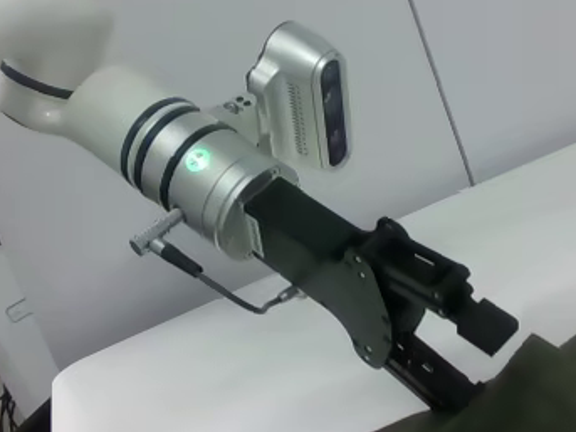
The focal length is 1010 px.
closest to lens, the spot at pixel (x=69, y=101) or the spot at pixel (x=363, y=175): spot at pixel (x=69, y=101)
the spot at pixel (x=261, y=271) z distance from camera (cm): 91.2
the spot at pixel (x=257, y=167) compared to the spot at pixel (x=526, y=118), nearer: spot at pixel (x=257, y=167)
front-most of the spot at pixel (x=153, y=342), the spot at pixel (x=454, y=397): spot at pixel (x=454, y=397)
